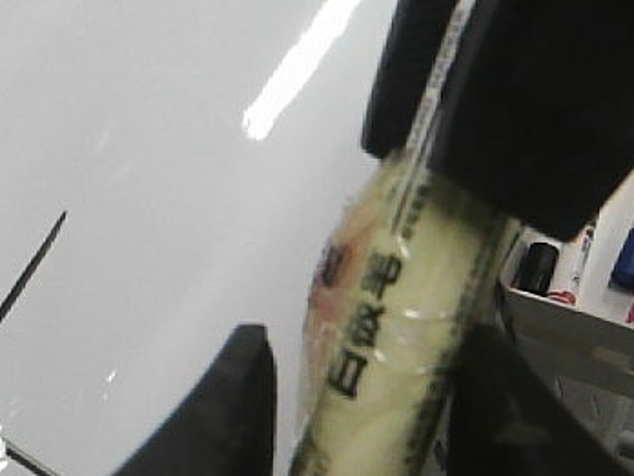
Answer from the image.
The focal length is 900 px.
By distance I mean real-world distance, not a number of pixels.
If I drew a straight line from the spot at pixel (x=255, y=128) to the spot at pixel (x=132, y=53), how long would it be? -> Approx. 4.5 centimeters
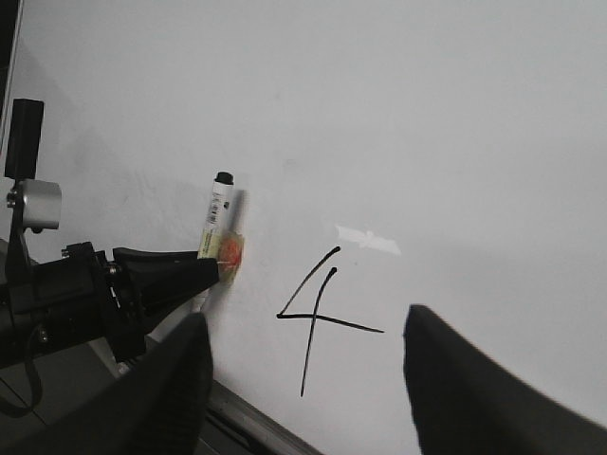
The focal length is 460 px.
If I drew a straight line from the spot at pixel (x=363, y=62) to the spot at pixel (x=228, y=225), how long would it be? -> Approx. 18.1 centimeters
